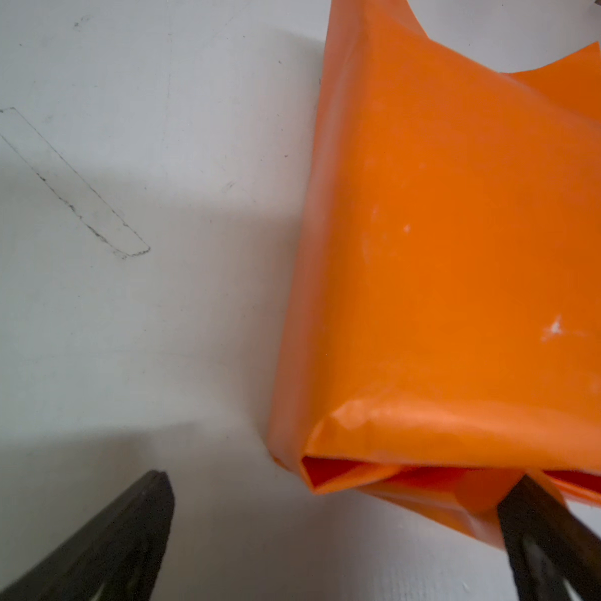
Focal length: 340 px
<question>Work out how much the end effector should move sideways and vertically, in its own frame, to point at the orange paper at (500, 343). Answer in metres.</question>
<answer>Right by 0.044 metres; up by 0.037 metres</answer>
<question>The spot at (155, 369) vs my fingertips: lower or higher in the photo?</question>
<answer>Higher</answer>
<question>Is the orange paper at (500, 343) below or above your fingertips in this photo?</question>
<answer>Above</answer>
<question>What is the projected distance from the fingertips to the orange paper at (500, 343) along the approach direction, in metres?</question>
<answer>0.014 metres</answer>
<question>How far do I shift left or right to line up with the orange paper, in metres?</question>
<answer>Right by 0.044 metres</answer>
